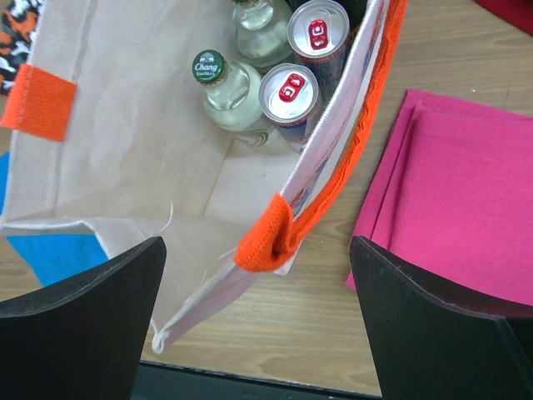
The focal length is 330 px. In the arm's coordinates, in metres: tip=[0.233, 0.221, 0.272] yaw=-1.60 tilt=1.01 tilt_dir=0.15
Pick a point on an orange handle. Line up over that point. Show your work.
Orange handle: at (269, 245)
Where the gripper would land: (256, 244)
Offset right in the picture ≈ 0.005 m
Offset up in the picture ≈ 0.000 m
Picture right, in the arm's axes = (cos(yaw), sin(yaw)) = (cos(-1.60), sin(-1.60)) = (-0.029, -1.000)
Picture up, in the arm's axes = (-sin(yaw), cos(yaw)) = (1.000, -0.029)
Move = offset right · picture right + offset up · picture up = 0.005 · (-0.029, -1.000) + 0.000 · (1.000, -0.029) = (0.000, -0.005) m
New position = tip + move = (0.233, 0.221) + (0.000, -0.005) = (0.233, 0.216) m
Length of the move = √(0.000² + (-0.005)²) = 0.005 m
Lined up already (within 0.02 m)? 0.005 < 0.02, so yes
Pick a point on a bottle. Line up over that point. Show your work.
Bottle: at (230, 83)
Where the gripper would land: (256, 244)
Offset right in the picture ≈ -0.053 m
Offset up in the picture ≈ 0.132 m
Picture right, in the arm's axes = (cos(yaw), sin(yaw)) = (cos(-1.60), sin(-1.60)) = (-0.029, -1.000)
Picture up, in the arm's axes = (-sin(yaw), cos(yaw)) = (1.000, -0.029)
Move = offset right · picture right + offset up · picture up = -0.053 · (-0.029, -1.000) + 0.132 · (1.000, -0.029) = (0.134, 0.049) m
New position = tip + move = (0.233, 0.221) + (0.134, 0.049) = (0.367, 0.270) m
Length of the move = √(0.134² + 0.049²) = 0.143 m
Lined up already (within 0.02 m)? 0.143 ≥ 0.02, so no
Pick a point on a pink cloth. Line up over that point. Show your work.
Pink cloth: at (402, 193)
Where the gripper would land: (256, 244)
Offset right in the picture ≈ 0.090 m
Offset up in the picture ≈ 0.048 m
Picture right, in the arm's axes = (cos(yaw), sin(yaw)) = (cos(-1.60), sin(-1.60)) = (-0.029, -1.000)
Picture up, in the arm's axes = (-sin(yaw), cos(yaw)) = (1.000, -0.029)
Move = offset right · picture right + offset up · picture up = 0.090 · (-0.029, -1.000) + 0.048 · (1.000, -0.029) = (0.045, -0.091) m
New position = tip + move = (0.233, 0.221) + (0.045, -0.091) = (0.278, 0.130) m
Length of the move = √(0.045² + (-0.091)²) = 0.102 m
Lined up already (within 0.02 m)? 0.102 ≥ 0.02, so no
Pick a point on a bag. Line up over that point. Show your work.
Bag: at (121, 158)
Where the gripper would land: (256, 244)
Offset right in the picture ≈ -0.141 m
Offset up in the picture ≈ 0.069 m
Picture right, in the arm's axes = (cos(yaw), sin(yaw)) = (cos(-1.60), sin(-1.60)) = (-0.029, -1.000)
Picture up, in the arm's axes = (-sin(yaw), cos(yaw)) = (1.000, -0.029)
Move = offset right · picture right + offset up · picture up = -0.141 · (-0.029, -1.000) + 0.069 · (1.000, -0.029) = (0.073, 0.139) m
New position = tip + move = (0.233, 0.221) + (0.073, 0.139) = (0.306, 0.360) m
Length of the move = √(0.073² + 0.139²) = 0.157 m
Lined up already (within 0.02 m)? 0.157 ≥ 0.02, so no
